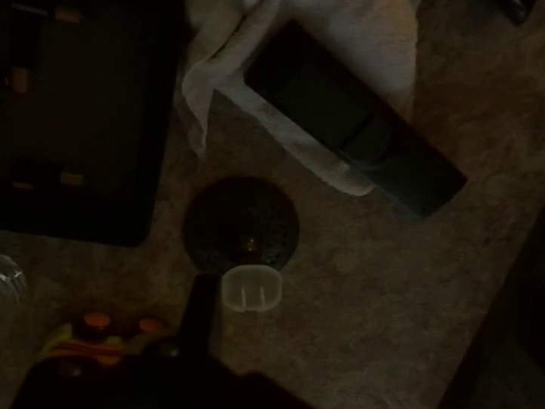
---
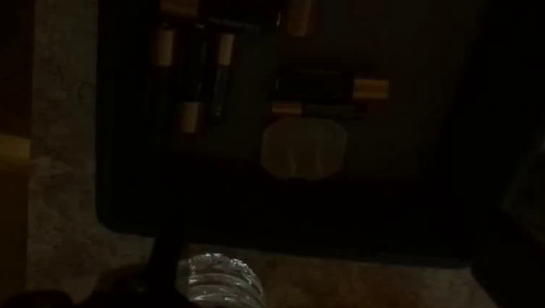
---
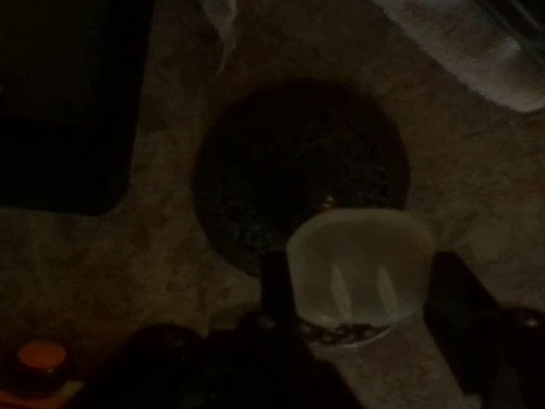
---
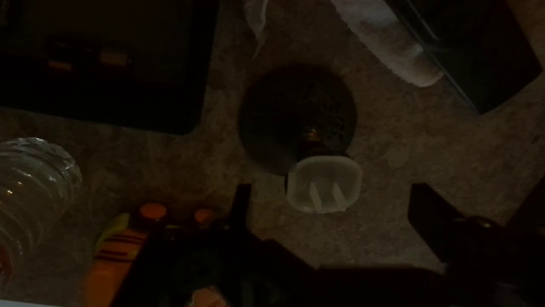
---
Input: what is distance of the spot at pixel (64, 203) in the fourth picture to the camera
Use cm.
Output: 22.3 cm.
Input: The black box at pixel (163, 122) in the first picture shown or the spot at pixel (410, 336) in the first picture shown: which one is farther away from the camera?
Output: The spot at pixel (410, 336) in the first picture shown.
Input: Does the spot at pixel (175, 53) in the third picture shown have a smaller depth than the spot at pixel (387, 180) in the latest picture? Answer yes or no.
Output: Yes.
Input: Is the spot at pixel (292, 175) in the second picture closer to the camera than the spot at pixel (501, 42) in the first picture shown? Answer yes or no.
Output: Yes.
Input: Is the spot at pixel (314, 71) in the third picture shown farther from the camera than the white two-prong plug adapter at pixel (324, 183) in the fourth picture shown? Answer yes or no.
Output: Yes.
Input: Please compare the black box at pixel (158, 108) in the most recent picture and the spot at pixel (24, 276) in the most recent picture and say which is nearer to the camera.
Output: The black box at pixel (158, 108) in the most recent picture.
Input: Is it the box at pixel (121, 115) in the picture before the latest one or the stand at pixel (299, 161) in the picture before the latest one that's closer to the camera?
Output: The box.
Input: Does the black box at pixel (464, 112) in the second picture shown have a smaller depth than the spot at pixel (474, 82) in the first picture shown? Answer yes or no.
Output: Yes.
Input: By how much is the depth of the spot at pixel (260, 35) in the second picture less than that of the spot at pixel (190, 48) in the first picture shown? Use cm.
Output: 11.1 cm.
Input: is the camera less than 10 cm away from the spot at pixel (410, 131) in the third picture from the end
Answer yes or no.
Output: No.
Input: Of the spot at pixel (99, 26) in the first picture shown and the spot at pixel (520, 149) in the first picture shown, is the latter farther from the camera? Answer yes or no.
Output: Yes.
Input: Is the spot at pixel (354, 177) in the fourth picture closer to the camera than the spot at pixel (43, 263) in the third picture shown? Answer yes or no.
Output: Yes.
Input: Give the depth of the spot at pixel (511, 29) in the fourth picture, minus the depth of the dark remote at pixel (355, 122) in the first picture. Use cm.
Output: -17.6 cm.
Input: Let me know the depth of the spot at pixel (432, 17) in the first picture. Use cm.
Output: 40.4 cm.
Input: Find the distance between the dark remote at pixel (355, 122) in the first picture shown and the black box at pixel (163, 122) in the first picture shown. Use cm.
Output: 13.0 cm.
